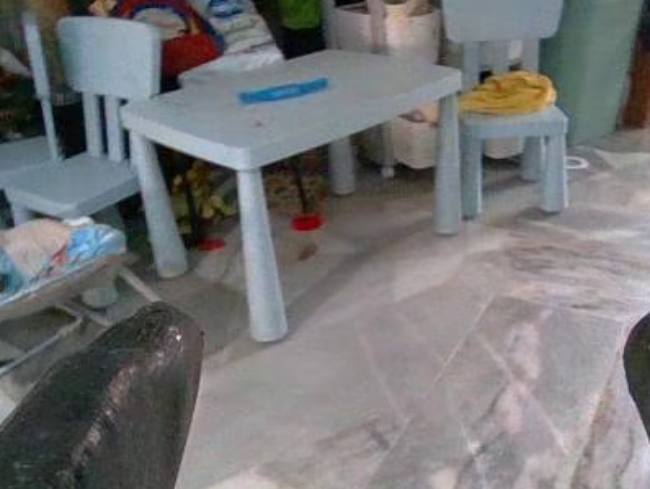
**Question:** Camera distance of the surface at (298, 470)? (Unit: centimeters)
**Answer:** 112.1 centimeters

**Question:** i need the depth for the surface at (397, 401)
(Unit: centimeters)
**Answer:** 125.0 centimeters

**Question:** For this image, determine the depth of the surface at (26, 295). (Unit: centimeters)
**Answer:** 111.4 centimeters

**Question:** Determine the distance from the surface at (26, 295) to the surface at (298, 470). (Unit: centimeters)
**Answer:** 54.2 centimeters

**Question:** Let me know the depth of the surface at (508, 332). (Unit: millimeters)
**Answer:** 1411 millimeters

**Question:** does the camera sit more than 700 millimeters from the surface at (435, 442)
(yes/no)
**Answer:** Yes

